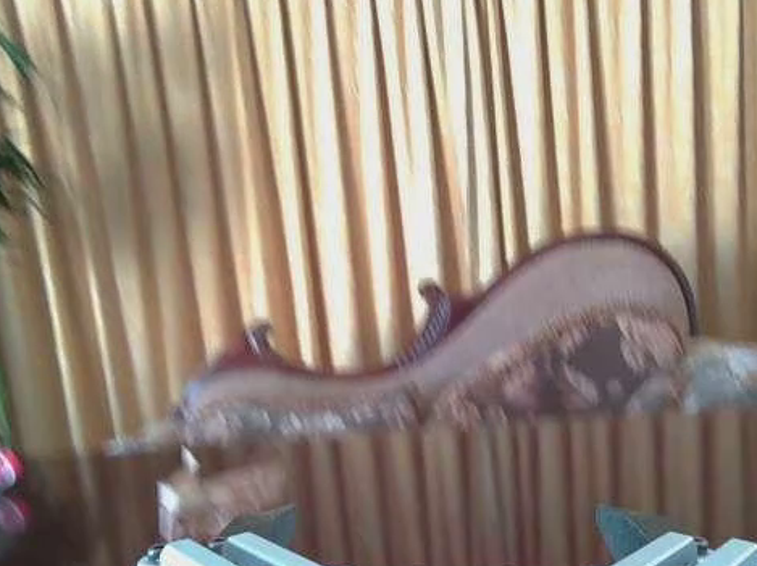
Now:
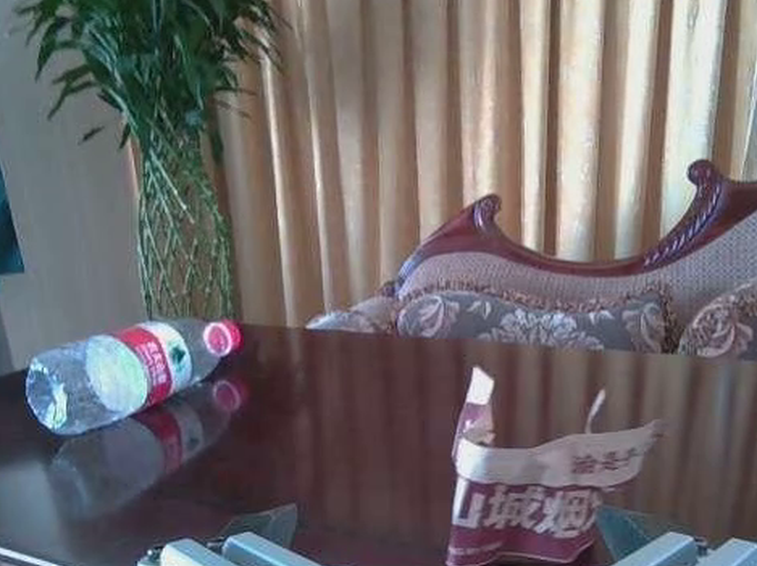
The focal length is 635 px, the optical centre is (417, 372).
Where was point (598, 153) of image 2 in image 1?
[354, 278]
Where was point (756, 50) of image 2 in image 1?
[461, 194]
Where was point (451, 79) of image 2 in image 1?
[219, 223]
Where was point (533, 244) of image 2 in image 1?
[310, 359]
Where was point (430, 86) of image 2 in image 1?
[200, 229]
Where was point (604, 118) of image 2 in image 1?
[355, 249]
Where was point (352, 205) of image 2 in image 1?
[136, 339]
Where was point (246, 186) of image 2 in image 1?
[20, 329]
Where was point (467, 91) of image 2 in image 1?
[235, 232]
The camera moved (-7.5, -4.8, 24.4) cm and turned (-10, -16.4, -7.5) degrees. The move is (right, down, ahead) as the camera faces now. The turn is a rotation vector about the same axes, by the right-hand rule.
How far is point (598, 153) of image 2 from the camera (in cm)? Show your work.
Same point in image 1: (354, 278)
Lens distortion: small
Without the rotation = (354, 278) rotated by (10, 16.4, 7.5) degrees = (560, 162)
Disparity in x = 560 - 598 = -38 px
Pixels from centre = 560 - 417 = 143 px
Depth = (focal length * move right - pixels from centre * move ahead) / disparity = (635 * (-7.5) - 143 * 24.4) / (-38) = (-4762.5 - 3489.2) / (-38) = -8251.7 / (-38) = 217.2 cm
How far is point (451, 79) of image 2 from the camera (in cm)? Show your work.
Same point in image 1: (219, 223)
Lens distortion: small
Without the rotation = (219, 223) rotated by (10, 16.4, 7.5) degrees = (429, 95)
Disparity in x = 429 - 451 = -22 px
Pixels from centre = 429 - 417 = 12 px
Depth = (focal length * move right - pixels from centre * move ahead) / disparity = (635 * (-7.5) - 12 * 24.4) / (-22) = (-4762.5 - 292.8) / (-22) = -5055.3 / (-22) = 229.8 cm
